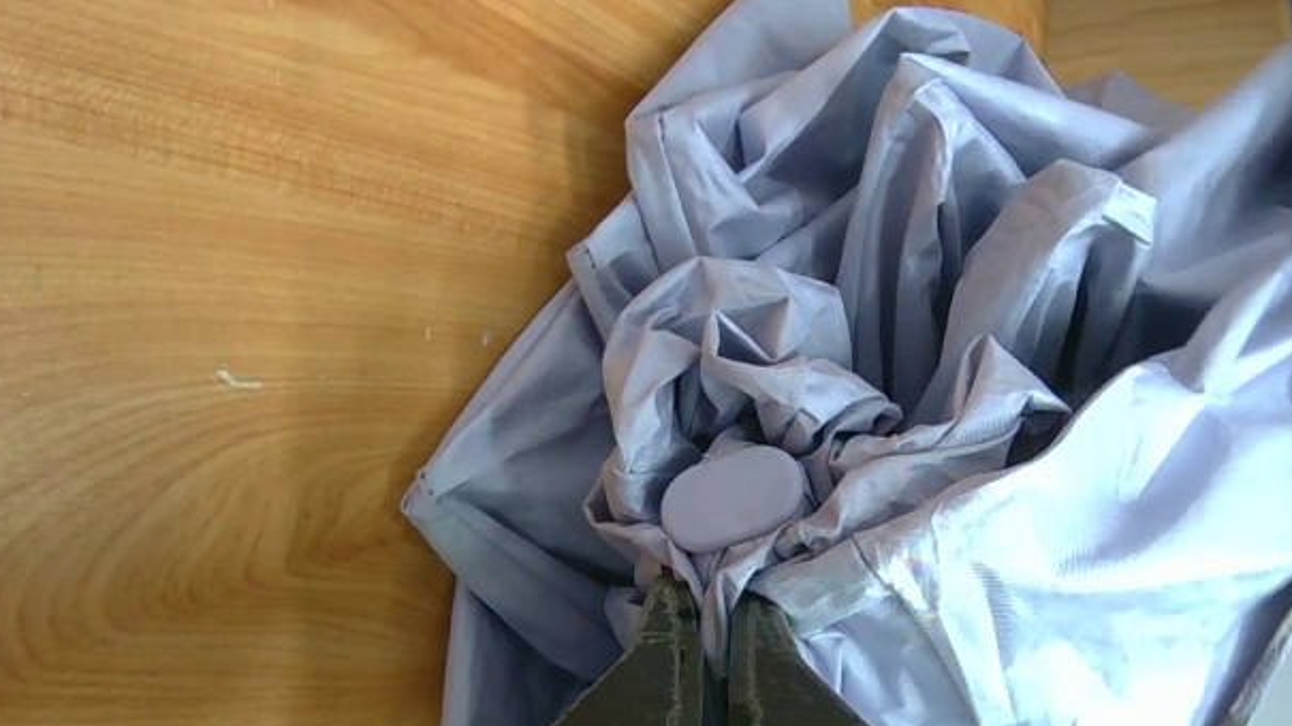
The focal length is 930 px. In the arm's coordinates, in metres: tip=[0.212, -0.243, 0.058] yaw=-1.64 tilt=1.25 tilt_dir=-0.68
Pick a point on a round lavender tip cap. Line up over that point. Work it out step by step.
Round lavender tip cap: pixel (735, 496)
Where the gripper would land: (716, 595)
Offset right in the picture ≈ -0.005 m (measured parallel to the ground, though from here the point appears right of the landing spot)
Offset up in the picture ≈ 0.017 m
Picture right, in the arm's axes = (cos(yaw), sin(yaw)) = (cos(-1.64), sin(-1.64)) = (-0.069, -0.998)
Picture up, in the arm's axes = (-sin(yaw), cos(yaw)) = (0.998, -0.069)
Move = offset right · picture right + offset up · picture up = -0.005 · (-0.069, -0.998) + 0.017 · (0.998, -0.069) = (0.017, 0.004) m
Goal = tip + move = (0.212, -0.243) + (0.017, 0.004) = (0.229, -0.239) m
Distance to move = √(0.017² + 0.004²) = 0.017 m
Lined up before the move (within 0.02 m)? 0.017 < 0.02, so yes
